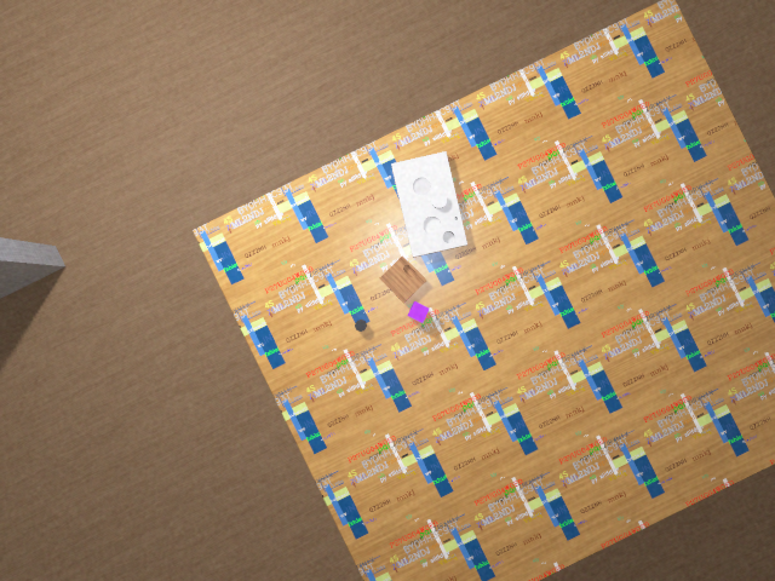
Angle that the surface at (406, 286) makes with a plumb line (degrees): 90
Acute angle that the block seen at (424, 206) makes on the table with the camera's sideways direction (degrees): 77
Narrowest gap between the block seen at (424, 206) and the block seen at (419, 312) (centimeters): 9
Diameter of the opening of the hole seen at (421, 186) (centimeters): 4
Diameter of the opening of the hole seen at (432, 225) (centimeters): 4
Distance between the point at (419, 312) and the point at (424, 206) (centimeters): 22
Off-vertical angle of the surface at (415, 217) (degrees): 89
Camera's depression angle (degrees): 89
